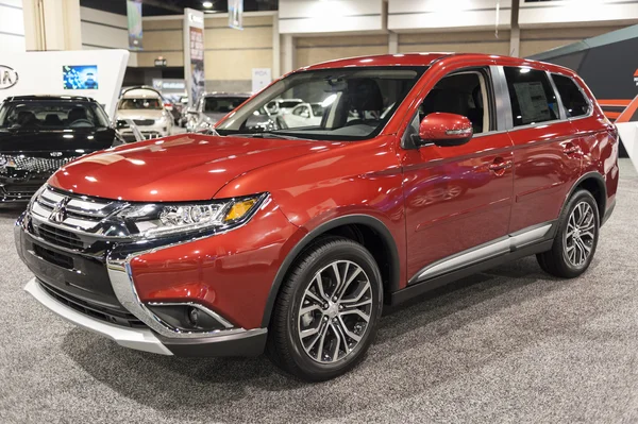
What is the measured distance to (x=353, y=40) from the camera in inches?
1018

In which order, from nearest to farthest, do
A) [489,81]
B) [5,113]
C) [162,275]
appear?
[162,275] < [489,81] < [5,113]

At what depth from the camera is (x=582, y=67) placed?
14.2m

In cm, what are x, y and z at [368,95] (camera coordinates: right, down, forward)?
(29, -70, 357)

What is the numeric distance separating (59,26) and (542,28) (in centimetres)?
1684

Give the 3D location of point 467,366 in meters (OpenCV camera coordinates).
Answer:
(0.77, 0.80, 3.11)

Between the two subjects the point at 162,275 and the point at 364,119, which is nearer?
the point at 162,275

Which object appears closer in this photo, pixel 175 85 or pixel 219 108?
pixel 219 108

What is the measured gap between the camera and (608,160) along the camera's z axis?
468 centimetres

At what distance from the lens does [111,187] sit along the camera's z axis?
2.61 m

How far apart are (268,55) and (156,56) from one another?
7809 mm

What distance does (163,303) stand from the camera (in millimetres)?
2410

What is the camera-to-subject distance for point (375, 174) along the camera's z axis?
292 cm

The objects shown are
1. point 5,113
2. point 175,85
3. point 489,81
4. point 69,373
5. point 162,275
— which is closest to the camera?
point 162,275

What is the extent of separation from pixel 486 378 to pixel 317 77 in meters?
2.09

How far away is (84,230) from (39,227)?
0.41 meters

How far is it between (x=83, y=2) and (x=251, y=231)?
103ft

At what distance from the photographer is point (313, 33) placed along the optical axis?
82.1 ft

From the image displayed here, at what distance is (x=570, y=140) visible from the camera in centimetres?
420

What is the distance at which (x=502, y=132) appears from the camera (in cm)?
368

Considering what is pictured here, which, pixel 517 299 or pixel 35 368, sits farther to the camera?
pixel 517 299

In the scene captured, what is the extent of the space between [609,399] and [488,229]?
1.20m

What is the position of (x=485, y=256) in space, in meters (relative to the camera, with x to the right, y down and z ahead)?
(1.02, 0.27, 3.68)
